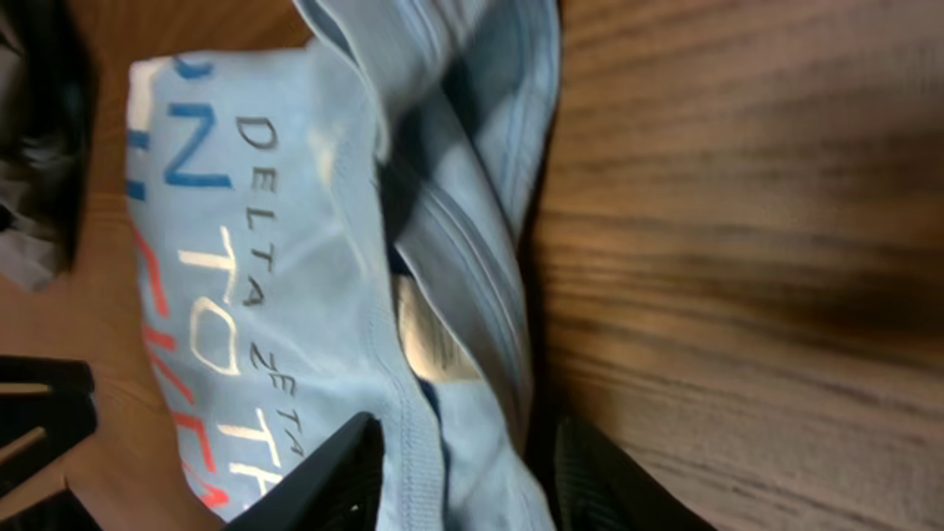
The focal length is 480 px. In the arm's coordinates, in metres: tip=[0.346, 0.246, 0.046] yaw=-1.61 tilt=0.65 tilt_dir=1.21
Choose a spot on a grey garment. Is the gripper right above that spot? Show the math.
Grey garment: pixel (335, 152)
Spot straight below the gripper: (581, 347)
Offset right in the picture ≈ -0.068 m
Offset up in the picture ≈ 0.054 m
Picture right, in the arm's axes = (cos(yaw), sin(yaw)) = (cos(-1.61), sin(-1.61)) = (-0.039, -0.999)
Picture up, in the arm's axes = (-sin(yaw), cos(yaw)) = (0.999, -0.039)
Move = offset right * picture right + offset up * picture up = -0.068 * (-0.039, -0.999) + 0.054 * (0.999, -0.039) = (0.057, 0.066) m
Goal = tip + move = (0.346, 0.246) + (0.057, 0.066) = (0.403, 0.312) m
Length of the move = sqrt(0.057^2 + 0.066^2) = 0.087 m
Lined up (within 0.02 m)? 0.087 >= 0.02, so no
